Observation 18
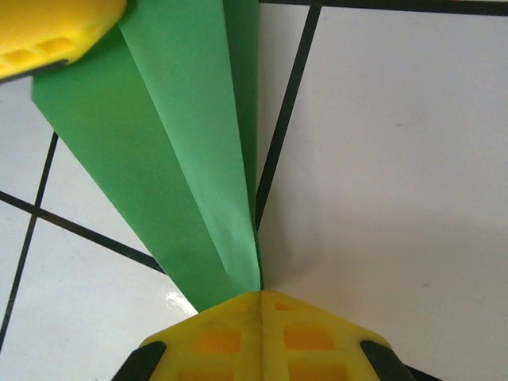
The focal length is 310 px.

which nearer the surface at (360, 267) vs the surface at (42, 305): the surface at (360, 267)
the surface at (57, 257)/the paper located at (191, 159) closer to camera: the paper located at (191, 159)
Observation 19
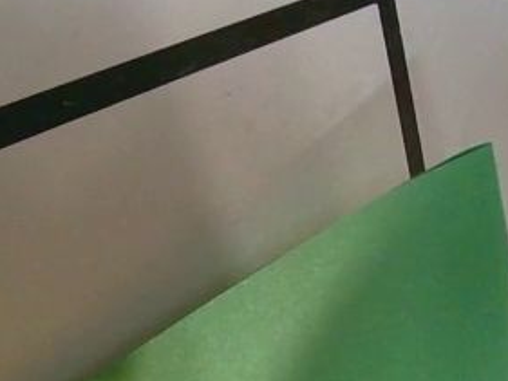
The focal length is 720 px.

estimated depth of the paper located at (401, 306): 115 millimetres
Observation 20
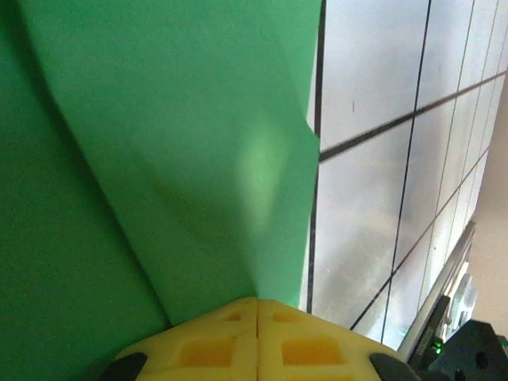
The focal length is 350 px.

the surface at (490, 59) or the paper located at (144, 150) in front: the paper located at (144, 150)
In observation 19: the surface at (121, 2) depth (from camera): 81 millimetres
